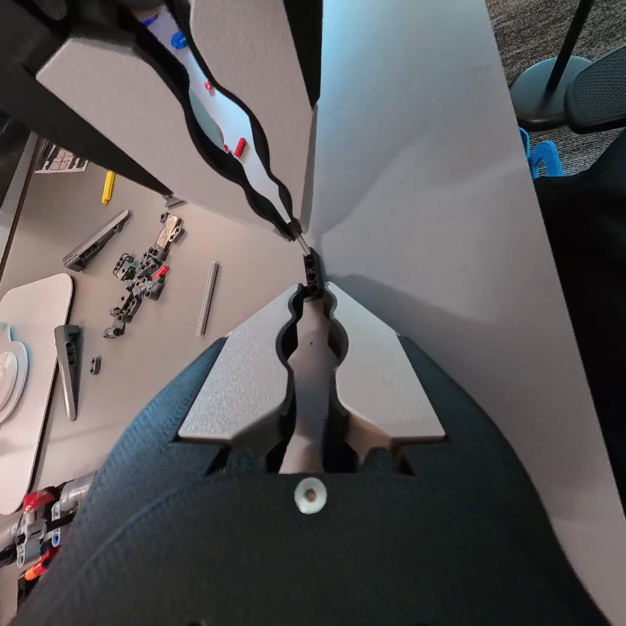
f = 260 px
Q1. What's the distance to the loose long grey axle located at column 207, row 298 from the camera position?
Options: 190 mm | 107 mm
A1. 190 mm

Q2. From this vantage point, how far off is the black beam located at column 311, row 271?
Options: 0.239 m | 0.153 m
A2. 0.153 m

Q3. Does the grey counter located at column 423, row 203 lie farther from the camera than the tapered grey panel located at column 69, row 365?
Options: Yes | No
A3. No

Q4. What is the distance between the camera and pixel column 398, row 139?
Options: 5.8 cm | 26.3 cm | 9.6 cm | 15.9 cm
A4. 15.9 cm

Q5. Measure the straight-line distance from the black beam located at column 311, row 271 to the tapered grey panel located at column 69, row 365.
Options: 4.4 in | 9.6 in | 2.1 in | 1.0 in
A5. 9.6 in

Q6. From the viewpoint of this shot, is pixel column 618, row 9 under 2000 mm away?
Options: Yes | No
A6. Yes

